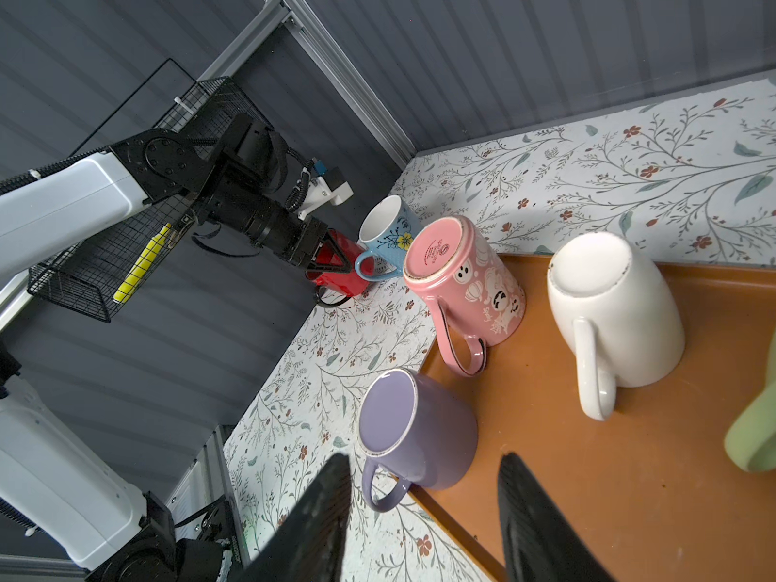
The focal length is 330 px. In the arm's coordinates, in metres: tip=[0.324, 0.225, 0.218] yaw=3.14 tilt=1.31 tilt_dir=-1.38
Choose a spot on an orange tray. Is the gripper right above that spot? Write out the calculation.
Orange tray: pixel (643, 481)
Spot straight below the gripper: (611, 565)
Error right in the image ~ 0.036 m
Error up in the image ~ 0.039 m
Image right, in the arm's axes = (cos(yaw), sin(yaw)) = (cos(3.14), sin(3.14)) = (-1.000, 0.002)
Image up, in the arm's axes = (-sin(yaw), cos(yaw)) = (-0.002, -1.000)
Move = error right * image right + error up * image up = 0.036 * (-1.000, 0.002) + 0.039 * (-0.002, -1.000) = (-0.036, -0.039) m
Target = tip + move = (0.324, 0.225) + (-0.036, -0.039) = (0.288, 0.186) m
Distance to move = sqrt((-0.036)**2 + (-0.039)**2) = 0.053 m
Lined up (within 0.02 m)? 0.053 >= 0.02, so no
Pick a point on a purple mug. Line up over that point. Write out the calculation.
Purple mug: pixel (417, 425)
Spot straight below the gripper: (611, 565)
Error right in the image ~ -0.100 m
Error up in the image ~ 0.081 m
Image right, in the arm's axes = (cos(yaw), sin(yaw)) = (cos(3.14), sin(3.14)) = (-1.000, 0.002)
Image up, in the arm's axes = (-sin(yaw), cos(yaw)) = (-0.002, -1.000)
Move = error right * image right + error up * image up = -0.100 * (-1.000, 0.002) + 0.081 * (-0.002, -1.000) = (0.100, -0.081) m
Target = tip + move = (0.324, 0.225) + (0.100, -0.081) = (0.424, 0.144) m
Distance to move = sqrt(0.100**2 + (-0.081)**2) = 0.129 m
Lined up to begin with (within 0.02 m)? 0.129 >= 0.02, so no
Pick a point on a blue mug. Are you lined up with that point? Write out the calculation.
Blue mug: pixel (391, 227)
Spot straight below the gripper: (611, 565)
Error right in the image ~ -0.133 m
Error up in the image ~ 0.331 m
Image right, in the arm's axes = (cos(yaw), sin(yaw)) = (cos(3.14), sin(3.14)) = (-1.000, 0.002)
Image up, in the arm's axes = (-sin(yaw), cos(yaw)) = (-0.002, -1.000)
Move = error right * image right + error up * image up = -0.133 * (-1.000, 0.002) + 0.331 * (-0.002, -1.000) = (0.132, -0.331) m
Target = tip + move = (0.324, 0.225) + (0.132, -0.331) = (0.456, -0.106) m
Distance to move = sqrt(0.132**2 + (-0.331)**2) = 0.356 m
Lined up (within 0.02 m)? 0.356 >= 0.02, so no
